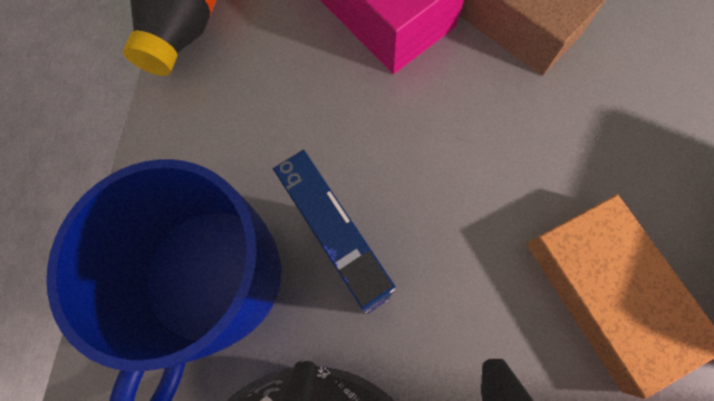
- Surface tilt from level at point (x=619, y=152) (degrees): 0
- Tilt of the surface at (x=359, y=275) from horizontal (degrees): 0
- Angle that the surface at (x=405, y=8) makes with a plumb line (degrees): 90
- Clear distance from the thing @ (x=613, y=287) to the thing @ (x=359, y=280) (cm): 9.1
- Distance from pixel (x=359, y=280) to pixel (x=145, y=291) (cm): 16.5
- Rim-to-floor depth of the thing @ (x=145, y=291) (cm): 7.1
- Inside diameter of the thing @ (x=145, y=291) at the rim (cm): 8.6
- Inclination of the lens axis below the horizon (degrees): 74
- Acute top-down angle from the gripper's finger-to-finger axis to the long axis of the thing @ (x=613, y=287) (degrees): 64
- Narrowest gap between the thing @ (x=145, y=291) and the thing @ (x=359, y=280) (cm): 2.0
